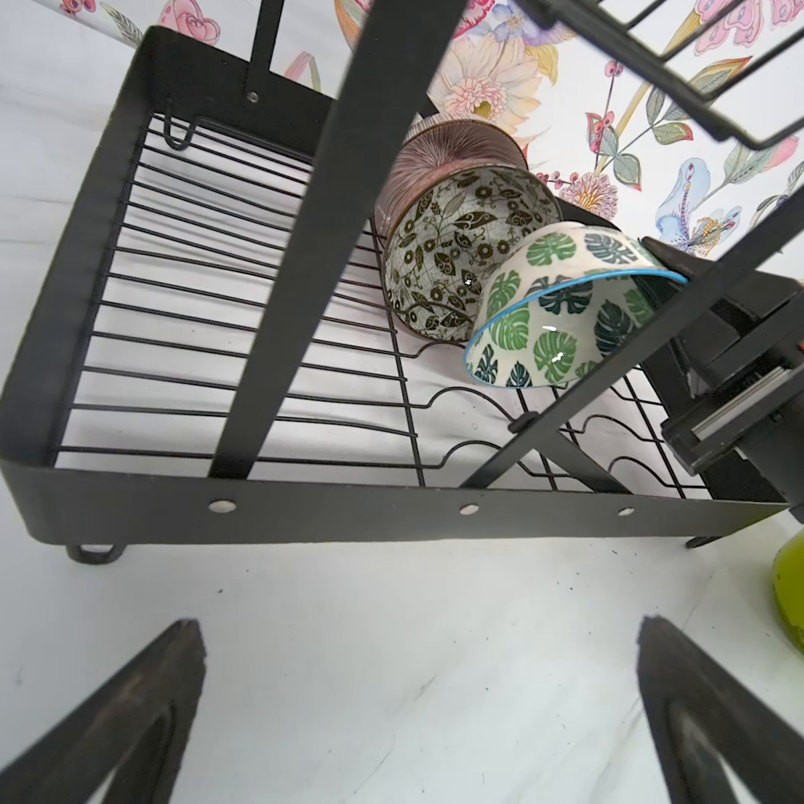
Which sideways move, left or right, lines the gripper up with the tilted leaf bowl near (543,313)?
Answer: Right
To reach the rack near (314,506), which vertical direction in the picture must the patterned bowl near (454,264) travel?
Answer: Down
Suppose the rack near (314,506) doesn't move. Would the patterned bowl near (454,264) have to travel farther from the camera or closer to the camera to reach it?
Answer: Closer
